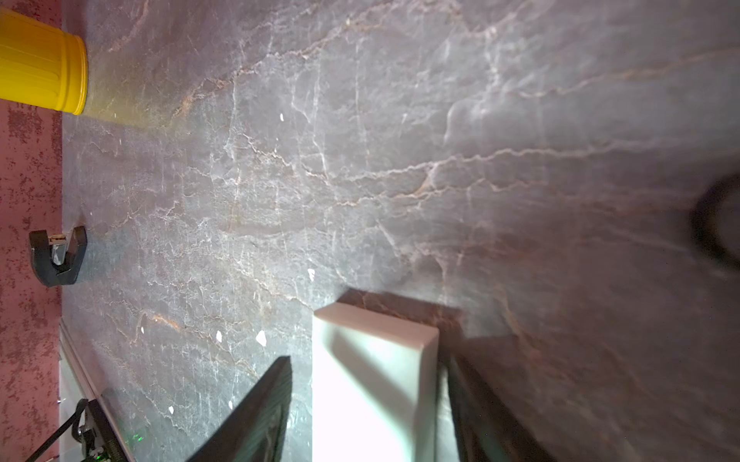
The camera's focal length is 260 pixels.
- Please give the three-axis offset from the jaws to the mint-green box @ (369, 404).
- right by 1 millimeter, down by 10 millimeters, back by 4 millimeters
